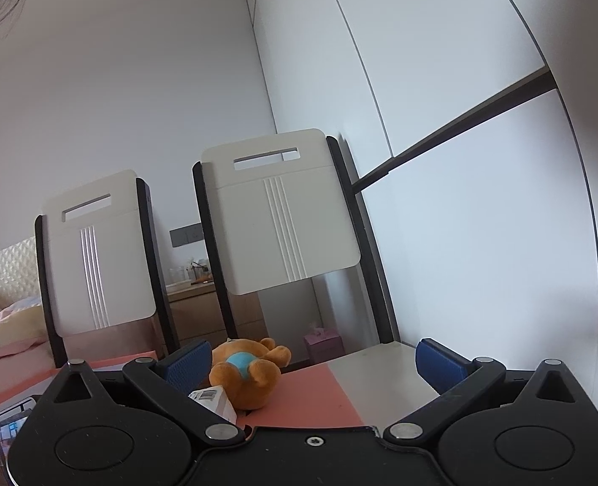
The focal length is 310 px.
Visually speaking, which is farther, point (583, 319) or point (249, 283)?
point (249, 283)

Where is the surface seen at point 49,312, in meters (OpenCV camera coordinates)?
(-0.577, 0.145, 0.541)

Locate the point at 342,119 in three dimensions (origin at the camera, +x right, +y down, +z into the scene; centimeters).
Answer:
(9.7, -28.4, 68.0)

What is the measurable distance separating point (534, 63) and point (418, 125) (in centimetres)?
23.0

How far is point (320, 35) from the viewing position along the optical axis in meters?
0.669

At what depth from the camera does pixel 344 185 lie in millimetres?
672

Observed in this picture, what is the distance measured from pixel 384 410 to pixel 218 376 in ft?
0.698

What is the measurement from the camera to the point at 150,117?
1.433 metres

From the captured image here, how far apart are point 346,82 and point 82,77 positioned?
5.699 ft

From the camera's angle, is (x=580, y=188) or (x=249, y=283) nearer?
(x=580, y=188)

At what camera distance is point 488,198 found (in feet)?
1.013

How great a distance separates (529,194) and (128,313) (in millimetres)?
691

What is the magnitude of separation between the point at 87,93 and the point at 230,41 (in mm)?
893

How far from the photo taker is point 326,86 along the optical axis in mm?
734

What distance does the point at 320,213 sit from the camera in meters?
0.657

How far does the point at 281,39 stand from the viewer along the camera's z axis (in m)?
1.042

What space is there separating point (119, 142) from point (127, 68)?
1.610ft

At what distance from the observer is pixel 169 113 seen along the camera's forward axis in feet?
4.763

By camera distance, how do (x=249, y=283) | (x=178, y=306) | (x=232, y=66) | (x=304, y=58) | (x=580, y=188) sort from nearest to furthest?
(x=580, y=188) → (x=249, y=283) → (x=304, y=58) → (x=178, y=306) → (x=232, y=66)

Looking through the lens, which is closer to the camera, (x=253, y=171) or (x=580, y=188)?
(x=580, y=188)

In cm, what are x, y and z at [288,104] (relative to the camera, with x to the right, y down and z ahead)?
(-4.7, -55.2, 117.4)

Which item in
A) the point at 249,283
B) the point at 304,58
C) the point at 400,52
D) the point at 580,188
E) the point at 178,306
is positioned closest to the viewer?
the point at 580,188

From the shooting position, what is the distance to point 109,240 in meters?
0.590
